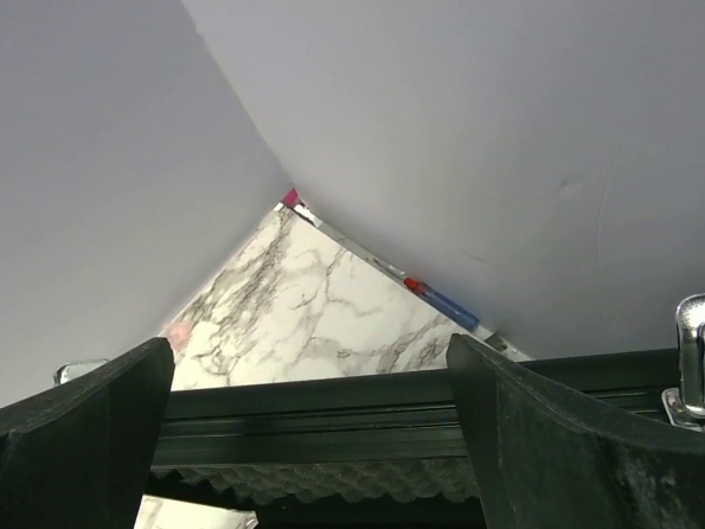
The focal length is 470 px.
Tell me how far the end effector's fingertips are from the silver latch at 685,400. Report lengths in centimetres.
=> 10.4 centimeters
